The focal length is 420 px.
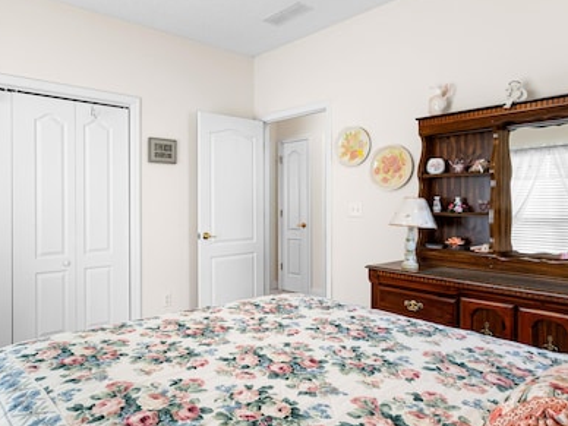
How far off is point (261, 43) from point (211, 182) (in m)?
1.43

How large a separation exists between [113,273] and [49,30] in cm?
199

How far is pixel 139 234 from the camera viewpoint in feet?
11.5

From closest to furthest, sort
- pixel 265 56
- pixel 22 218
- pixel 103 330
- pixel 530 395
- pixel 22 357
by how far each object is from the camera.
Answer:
pixel 530 395, pixel 22 357, pixel 103 330, pixel 22 218, pixel 265 56

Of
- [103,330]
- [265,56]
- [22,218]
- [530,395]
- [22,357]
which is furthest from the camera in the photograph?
[265,56]

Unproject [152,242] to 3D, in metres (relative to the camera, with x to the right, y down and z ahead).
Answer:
(-1.17, 0.26, 3.61)

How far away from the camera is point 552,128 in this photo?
8.93ft

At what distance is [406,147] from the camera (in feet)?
11.0

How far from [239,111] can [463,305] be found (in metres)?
2.78

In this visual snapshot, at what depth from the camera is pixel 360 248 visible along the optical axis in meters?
3.59

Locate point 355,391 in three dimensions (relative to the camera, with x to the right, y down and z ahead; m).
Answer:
(0.18, 0.48, 1.19)

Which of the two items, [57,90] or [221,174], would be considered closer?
[57,90]

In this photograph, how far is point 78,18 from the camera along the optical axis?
3113mm

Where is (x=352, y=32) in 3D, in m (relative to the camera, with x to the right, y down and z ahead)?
(0.53, -1.50, 3.64)

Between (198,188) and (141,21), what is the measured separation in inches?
59.8

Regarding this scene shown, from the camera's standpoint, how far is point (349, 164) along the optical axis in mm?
3668

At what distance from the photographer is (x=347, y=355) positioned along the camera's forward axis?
1468 millimetres

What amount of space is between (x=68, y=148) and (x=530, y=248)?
3.22m

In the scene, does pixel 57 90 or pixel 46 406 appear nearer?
pixel 46 406

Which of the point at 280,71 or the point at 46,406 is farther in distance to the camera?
the point at 280,71

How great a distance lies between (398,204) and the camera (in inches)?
133

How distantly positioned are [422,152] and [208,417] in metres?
2.56

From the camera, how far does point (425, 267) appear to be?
306cm
